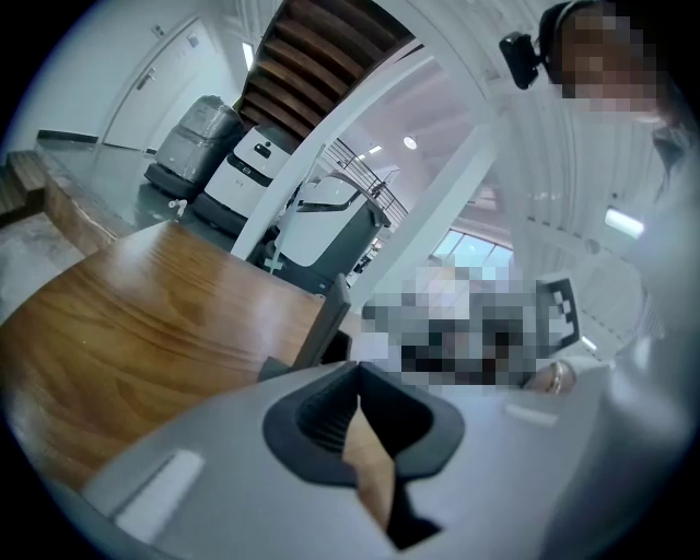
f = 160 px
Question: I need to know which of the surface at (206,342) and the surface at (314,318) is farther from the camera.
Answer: the surface at (314,318)

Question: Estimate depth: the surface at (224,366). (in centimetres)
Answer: roughly 14.7cm

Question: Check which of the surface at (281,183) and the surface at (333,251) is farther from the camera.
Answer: the surface at (333,251)

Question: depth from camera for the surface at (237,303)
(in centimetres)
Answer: roughly 24.8cm

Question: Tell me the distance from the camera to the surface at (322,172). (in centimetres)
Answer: roughly 525.4cm

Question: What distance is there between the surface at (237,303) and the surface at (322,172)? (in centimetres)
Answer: roughly 641.4cm

